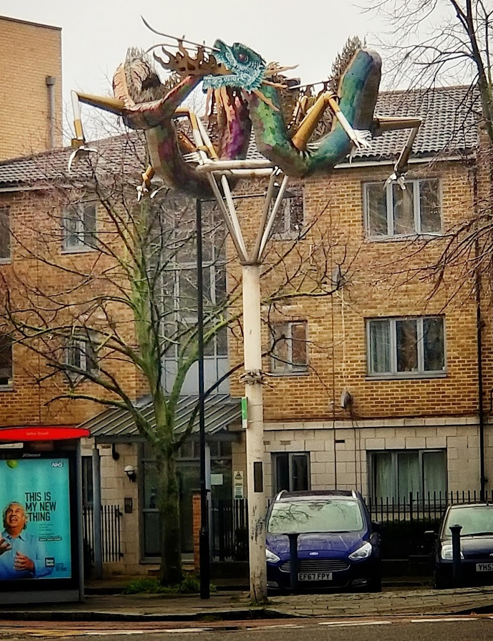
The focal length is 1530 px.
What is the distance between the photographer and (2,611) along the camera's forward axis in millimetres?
23127

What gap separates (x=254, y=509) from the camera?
828 inches

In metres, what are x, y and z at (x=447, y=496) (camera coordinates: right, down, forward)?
(4.38, 3.83, 33.34)

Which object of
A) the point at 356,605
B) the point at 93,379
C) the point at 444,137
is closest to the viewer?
the point at 356,605

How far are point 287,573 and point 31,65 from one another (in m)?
30.1

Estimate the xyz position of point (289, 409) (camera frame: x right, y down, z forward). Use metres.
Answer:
(0.98, 2.03, 34.80)

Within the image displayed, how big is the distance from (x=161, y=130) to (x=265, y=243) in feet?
6.96

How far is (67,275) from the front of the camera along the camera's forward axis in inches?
1414

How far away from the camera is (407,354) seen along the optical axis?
113ft

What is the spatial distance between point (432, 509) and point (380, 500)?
1.22 meters

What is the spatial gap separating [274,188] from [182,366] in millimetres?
7594

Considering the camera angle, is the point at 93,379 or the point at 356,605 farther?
the point at 93,379

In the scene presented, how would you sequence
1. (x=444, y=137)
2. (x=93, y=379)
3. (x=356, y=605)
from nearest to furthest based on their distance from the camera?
1. (x=356, y=605)
2. (x=93, y=379)
3. (x=444, y=137)

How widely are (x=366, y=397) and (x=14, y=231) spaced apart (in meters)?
8.99

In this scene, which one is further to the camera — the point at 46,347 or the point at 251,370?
the point at 46,347

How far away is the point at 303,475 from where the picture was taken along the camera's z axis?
3479 cm

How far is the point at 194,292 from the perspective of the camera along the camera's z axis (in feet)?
111

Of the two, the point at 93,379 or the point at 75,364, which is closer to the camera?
the point at 93,379

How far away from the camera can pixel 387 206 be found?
34.4 m

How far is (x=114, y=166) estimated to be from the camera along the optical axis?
1163 inches

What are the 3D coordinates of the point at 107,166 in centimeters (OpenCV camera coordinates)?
(-269, -299, 2961)

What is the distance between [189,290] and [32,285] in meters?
3.49

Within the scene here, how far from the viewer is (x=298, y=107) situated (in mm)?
21086
